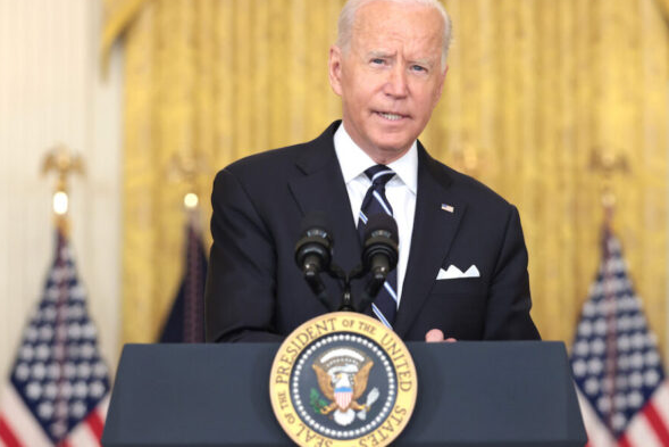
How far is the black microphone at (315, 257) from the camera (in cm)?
432.0
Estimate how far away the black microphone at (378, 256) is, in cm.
436.3
